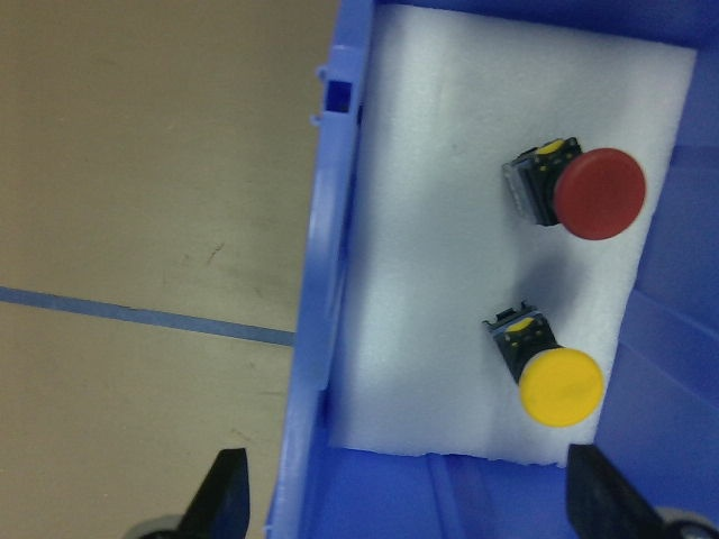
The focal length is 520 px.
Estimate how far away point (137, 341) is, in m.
0.340
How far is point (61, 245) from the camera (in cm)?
32.5
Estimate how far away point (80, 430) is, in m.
0.355
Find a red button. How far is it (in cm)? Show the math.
Position in the image: (600, 190)
Edges: (570, 163), (631, 224)
Size in the image = √((631 − 570)² + (224 − 163)²) = 86 px
Real size ≈ 3.7 cm
Depth = focal length × real size / size in the image = 520 × 3.7 / 86 = 22.4 cm
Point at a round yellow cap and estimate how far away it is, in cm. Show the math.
Position in the image: (563, 381)
Edges: (519, 387), (602, 387)
Size in the image = 602 − 519 = 83 px
Real size ≈ 3.7 cm
Depth = focal length × real size / size in the image = 520 × 3.7 / 83 = 23.2 cm
